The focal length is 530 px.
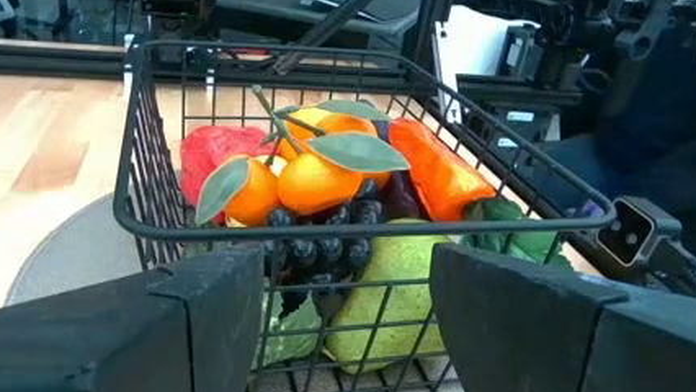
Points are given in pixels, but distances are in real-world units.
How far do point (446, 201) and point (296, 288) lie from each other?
4.40 inches

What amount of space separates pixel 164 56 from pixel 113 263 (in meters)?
0.436

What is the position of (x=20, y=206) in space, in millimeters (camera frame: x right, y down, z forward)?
(-262, 9, 401)

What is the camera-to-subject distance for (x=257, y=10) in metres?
1.010

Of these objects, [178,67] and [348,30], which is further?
[348,30]

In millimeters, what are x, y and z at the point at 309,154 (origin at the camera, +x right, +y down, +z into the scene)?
(-21, -22, 275)

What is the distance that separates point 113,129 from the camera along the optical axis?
0.556 metres

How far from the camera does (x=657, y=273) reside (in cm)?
41.8

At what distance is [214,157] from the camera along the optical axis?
14.84 inches

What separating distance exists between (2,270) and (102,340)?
1.188 ft

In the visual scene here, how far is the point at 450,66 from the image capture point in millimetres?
796

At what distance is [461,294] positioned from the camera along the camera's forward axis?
0.094m

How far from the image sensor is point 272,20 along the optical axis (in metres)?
1.010

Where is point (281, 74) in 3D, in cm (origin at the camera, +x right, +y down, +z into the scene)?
(-9.9, -17.9, 76.9)

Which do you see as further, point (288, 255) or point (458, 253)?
point (288, 255)

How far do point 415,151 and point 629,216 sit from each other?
0.196m

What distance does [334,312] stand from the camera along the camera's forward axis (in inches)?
11.06

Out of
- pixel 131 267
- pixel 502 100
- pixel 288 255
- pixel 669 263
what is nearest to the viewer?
pixel 288 255

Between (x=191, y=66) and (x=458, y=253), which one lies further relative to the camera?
(x=191, y=66)

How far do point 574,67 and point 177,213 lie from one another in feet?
2.388

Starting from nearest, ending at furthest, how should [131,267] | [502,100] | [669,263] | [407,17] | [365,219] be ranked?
1. [365,219]
2. [131,267]
3. [669,263]
4. [502,100]
5. [407,17]

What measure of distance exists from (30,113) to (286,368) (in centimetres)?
46.9

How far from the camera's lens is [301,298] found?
0.267 m
